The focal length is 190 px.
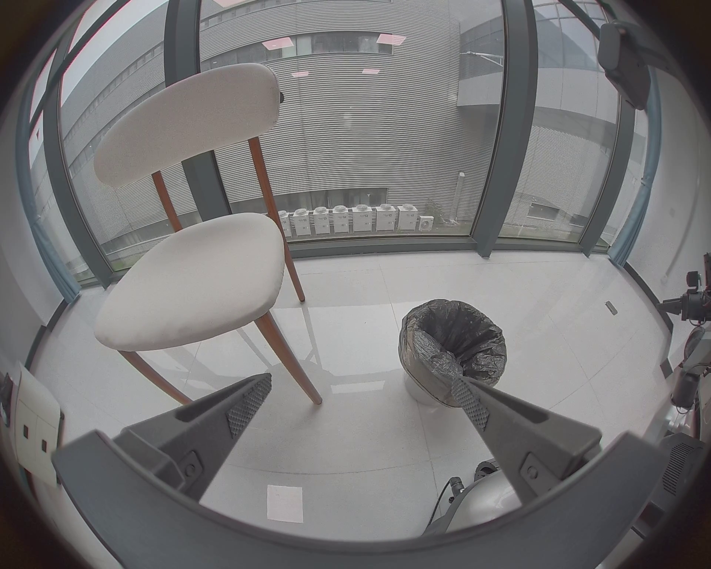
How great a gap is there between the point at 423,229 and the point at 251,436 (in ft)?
3.756

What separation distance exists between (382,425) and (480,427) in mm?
498

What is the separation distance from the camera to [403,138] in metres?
0.690

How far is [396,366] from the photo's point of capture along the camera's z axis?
0.576 m

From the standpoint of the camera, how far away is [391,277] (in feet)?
2.836

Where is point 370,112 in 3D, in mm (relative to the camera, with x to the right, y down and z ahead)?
(56, -687, 610)

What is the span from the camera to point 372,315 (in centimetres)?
71.9

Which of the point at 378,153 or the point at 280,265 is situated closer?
the point at 280,265

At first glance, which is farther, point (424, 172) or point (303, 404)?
point (424, 172)

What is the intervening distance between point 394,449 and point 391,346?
317 mm

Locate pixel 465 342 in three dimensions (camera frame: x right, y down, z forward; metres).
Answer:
(0.295, 0.157, 0.467)

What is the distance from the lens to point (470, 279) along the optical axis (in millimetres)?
860

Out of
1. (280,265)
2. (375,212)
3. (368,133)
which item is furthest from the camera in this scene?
(375,212)

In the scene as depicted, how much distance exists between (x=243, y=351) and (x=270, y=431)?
288 mm

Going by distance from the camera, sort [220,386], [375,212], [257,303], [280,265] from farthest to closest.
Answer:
[375,212], [220,386], [280,265], [257,303]

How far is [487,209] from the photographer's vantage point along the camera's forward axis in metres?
0.864

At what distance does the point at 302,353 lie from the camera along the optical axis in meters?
0.603

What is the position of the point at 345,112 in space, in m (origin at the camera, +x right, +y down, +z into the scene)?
(-0.042, -0.680, 0.602)

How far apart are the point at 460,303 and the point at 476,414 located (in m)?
0.447

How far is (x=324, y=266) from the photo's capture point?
90.8cm

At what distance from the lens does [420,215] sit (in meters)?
0.945

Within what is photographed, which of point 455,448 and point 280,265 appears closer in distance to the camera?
point 280,265

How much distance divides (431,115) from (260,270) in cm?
91.5
